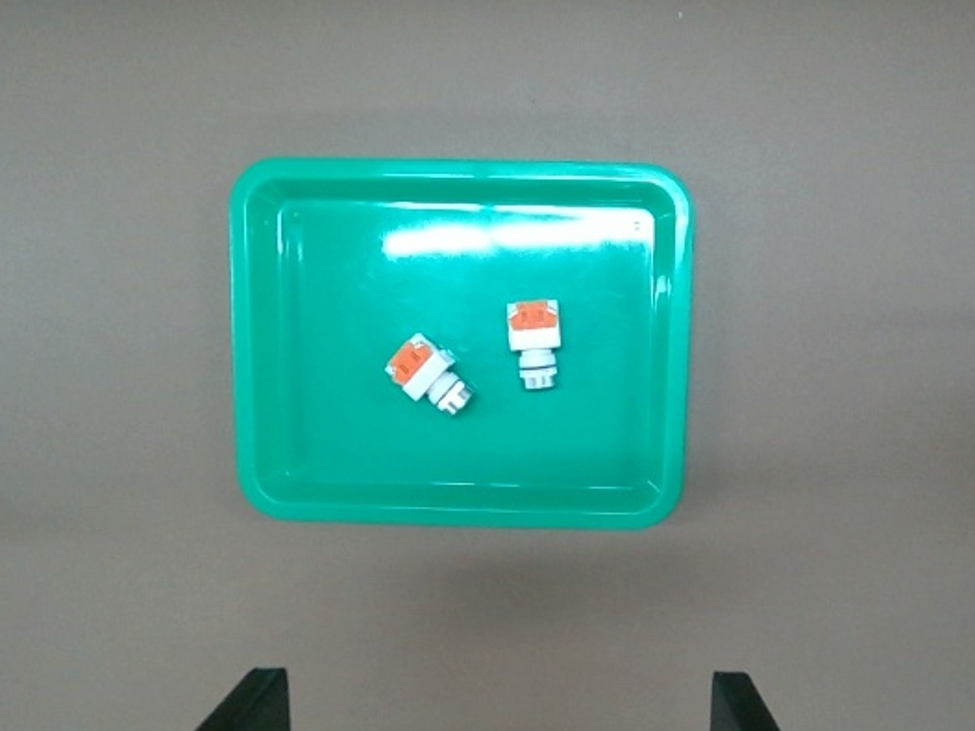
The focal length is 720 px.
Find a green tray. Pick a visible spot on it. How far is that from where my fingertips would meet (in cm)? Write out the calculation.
Where the fingertips would meet: pixel (502, 688), depth ≈ 16.4 cm
Green tray: pixel (359, 256), depth ≈ 54.1 cm
Forward = object depth - fingertip depth = 54.1 - 16.4 = 37.7 cm
Right of the fingertips ≈ -13.2 cm
Down from the fingertips ≈ -18.4 cm
Straight-line distance = sqrt(forward^2 + right^2 + down^2) = sqrt(37.7^2 + (-13.2)^2 + (-18.4)^2) = 44.0 cm
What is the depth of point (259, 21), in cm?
52.0
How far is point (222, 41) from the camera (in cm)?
52.2
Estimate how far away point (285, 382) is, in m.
0.552
